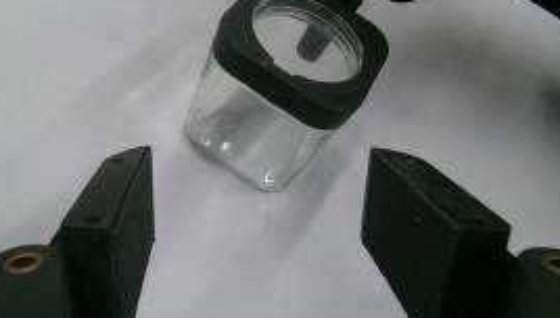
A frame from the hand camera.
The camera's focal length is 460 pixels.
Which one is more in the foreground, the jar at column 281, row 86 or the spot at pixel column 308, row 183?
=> the jar at column 281, row 86
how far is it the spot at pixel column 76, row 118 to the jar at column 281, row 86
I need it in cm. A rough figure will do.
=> approximately 12 cm
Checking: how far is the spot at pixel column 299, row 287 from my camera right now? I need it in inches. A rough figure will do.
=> approximately 9 in
